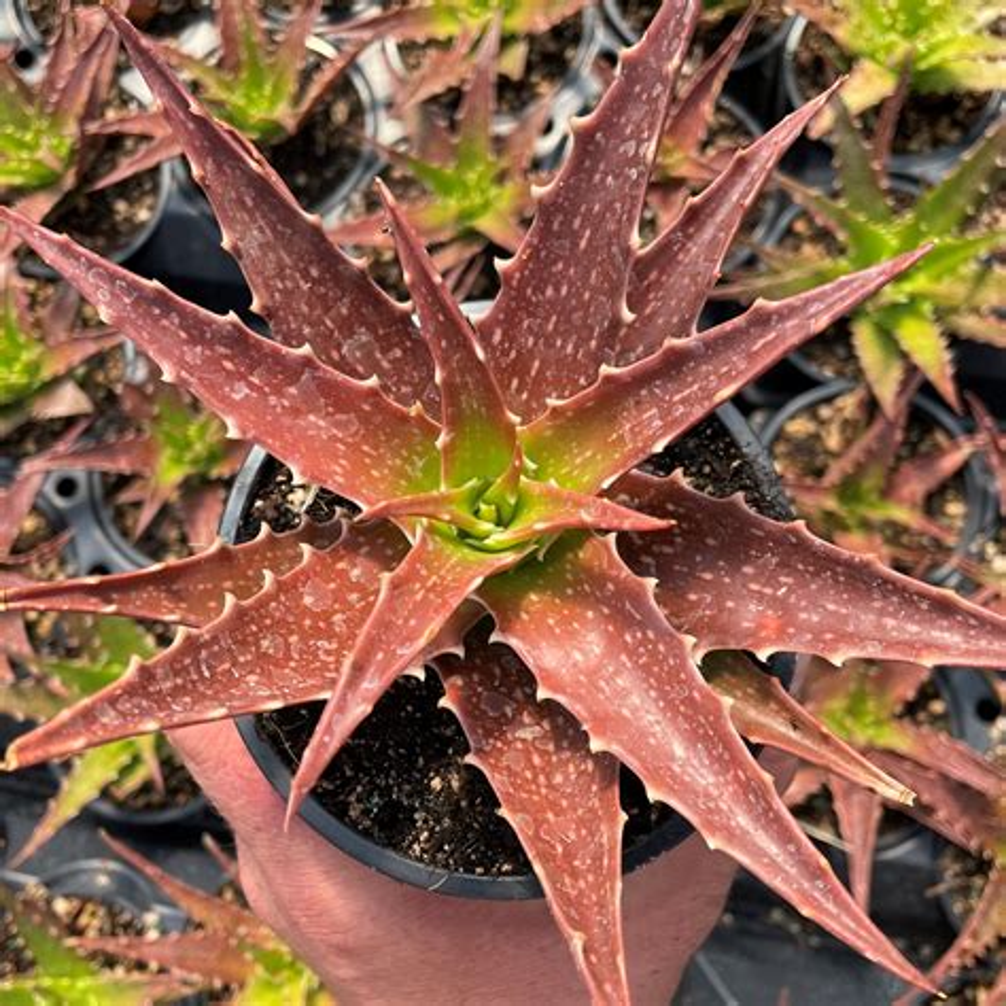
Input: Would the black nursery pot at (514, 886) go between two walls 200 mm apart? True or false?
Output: True
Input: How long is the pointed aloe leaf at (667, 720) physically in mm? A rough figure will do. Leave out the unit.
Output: 93
